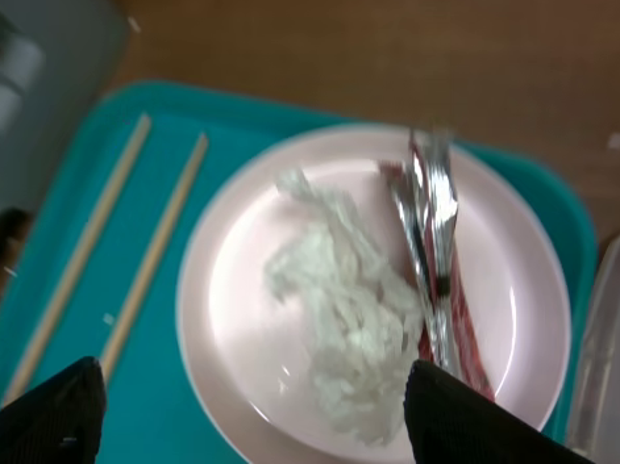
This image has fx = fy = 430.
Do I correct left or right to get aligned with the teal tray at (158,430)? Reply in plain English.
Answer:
My answer: left.
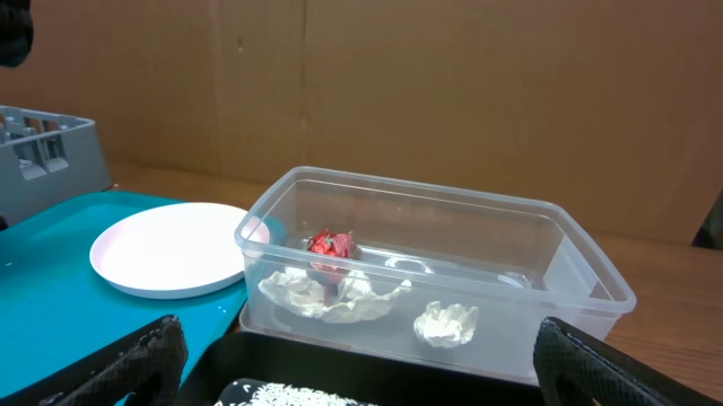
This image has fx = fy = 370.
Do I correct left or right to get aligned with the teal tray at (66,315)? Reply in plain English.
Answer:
My answer: left.
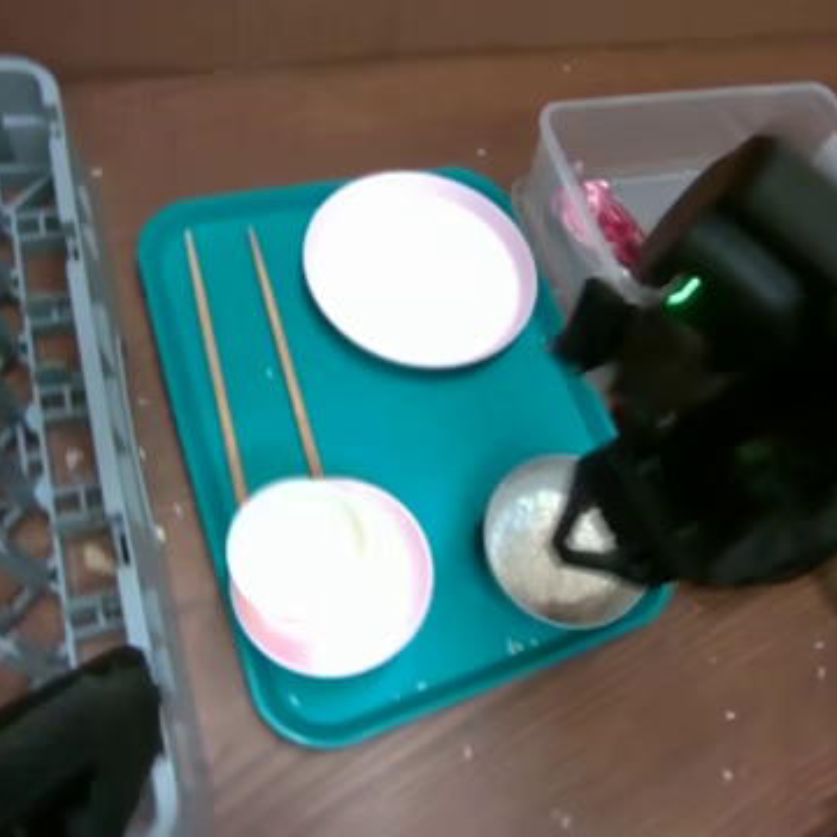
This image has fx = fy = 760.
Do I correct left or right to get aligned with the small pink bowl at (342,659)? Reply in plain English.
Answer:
My answer: left.
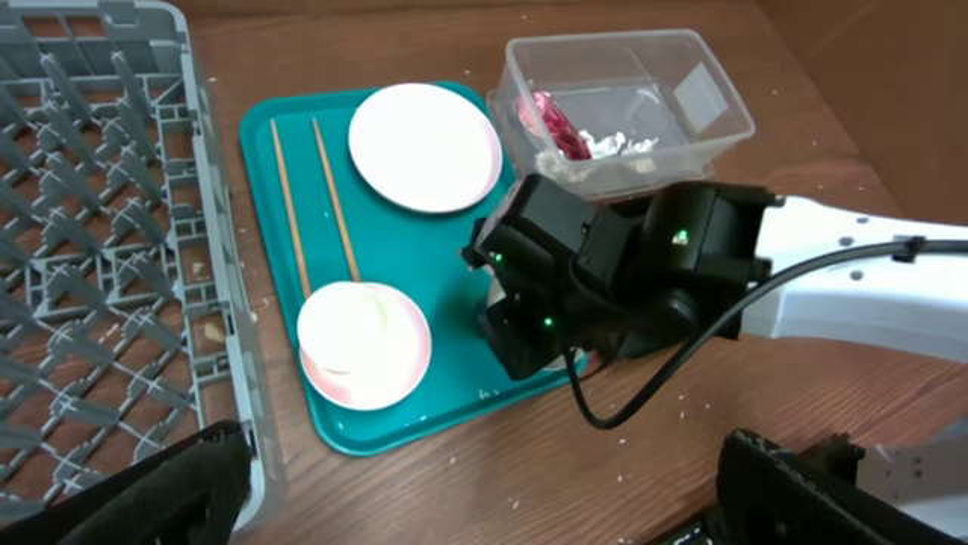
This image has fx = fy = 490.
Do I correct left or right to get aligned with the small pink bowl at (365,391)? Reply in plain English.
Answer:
My answer: left.
